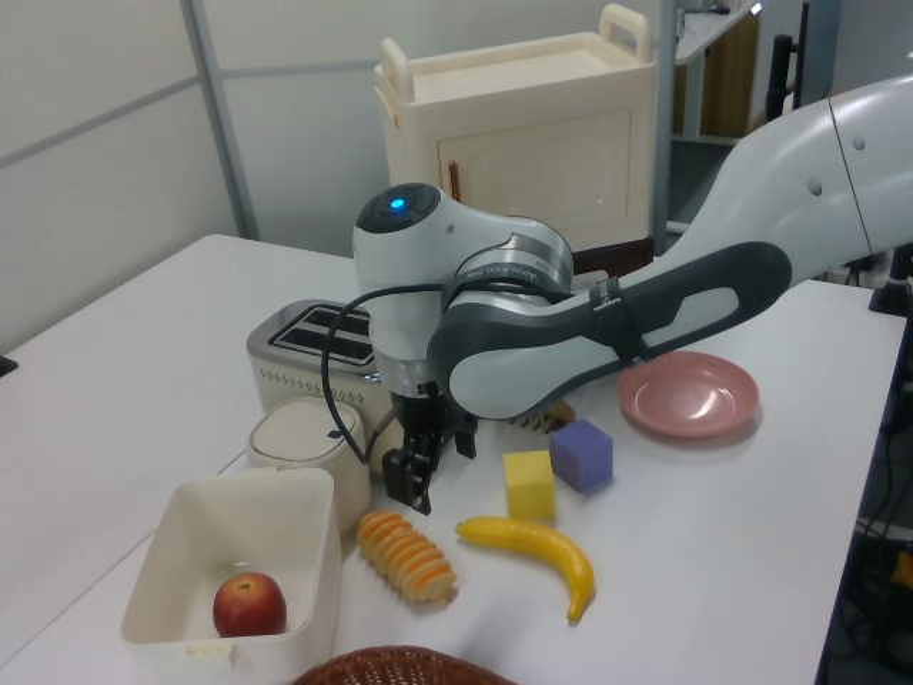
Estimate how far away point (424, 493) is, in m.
0.86
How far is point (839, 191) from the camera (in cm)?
55.0
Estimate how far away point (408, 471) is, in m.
0.82
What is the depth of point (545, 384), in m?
0.62
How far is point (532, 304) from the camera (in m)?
0.63
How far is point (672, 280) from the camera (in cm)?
56.9
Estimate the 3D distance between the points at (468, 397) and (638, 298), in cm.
14.1
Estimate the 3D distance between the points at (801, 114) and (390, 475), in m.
0.47
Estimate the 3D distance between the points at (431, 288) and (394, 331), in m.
0.06
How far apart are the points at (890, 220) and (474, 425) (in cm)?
46.6
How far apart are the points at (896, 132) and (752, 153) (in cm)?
8.7
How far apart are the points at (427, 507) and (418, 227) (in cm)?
33.4
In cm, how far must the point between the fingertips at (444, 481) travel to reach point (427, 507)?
4.8
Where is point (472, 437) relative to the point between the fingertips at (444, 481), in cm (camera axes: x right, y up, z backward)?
3.0, 4.7, 0.3
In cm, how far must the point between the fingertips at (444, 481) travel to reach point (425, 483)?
6.6
